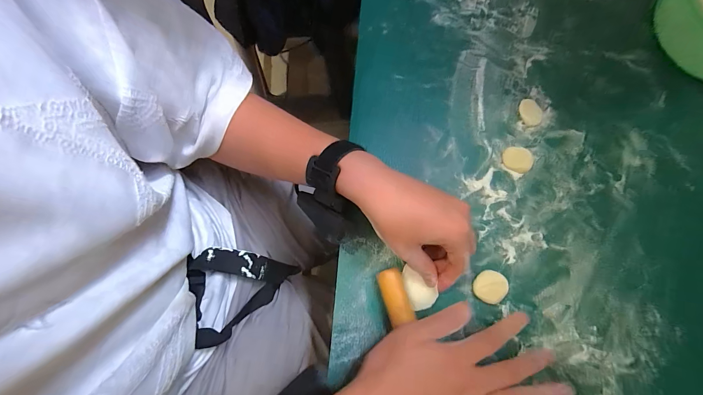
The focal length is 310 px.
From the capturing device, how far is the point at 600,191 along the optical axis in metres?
0.372

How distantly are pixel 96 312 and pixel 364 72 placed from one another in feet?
1.232

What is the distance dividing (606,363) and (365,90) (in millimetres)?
407

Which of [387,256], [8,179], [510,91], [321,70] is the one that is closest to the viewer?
[8,179]

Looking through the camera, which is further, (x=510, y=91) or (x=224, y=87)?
(x=510, y=91)

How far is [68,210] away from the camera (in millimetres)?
181

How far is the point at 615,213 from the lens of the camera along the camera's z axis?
365mm

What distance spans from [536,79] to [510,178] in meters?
0.150

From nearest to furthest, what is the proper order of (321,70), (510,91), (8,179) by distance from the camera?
(8,179) < (510,91) < (321,70)

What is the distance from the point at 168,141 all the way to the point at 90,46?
99mm

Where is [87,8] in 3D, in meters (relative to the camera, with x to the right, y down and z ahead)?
(-0.178, -0.128, 0.210)

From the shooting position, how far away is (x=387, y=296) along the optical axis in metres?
0.327

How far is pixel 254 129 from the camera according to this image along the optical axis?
334mm

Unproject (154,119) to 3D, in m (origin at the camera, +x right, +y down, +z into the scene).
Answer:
(-0.169, -0.067, 0.267)

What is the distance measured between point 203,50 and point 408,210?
26.2cm

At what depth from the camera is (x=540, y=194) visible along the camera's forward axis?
37.1cm

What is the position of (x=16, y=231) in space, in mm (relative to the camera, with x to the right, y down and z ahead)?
(-170, 17, 157)

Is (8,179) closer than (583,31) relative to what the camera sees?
Yes

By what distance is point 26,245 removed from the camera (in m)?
0.163

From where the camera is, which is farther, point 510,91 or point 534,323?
point 510,91

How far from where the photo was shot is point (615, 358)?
12.62 inches

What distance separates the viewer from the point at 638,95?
1.335 ft

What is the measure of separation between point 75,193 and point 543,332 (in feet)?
1.388
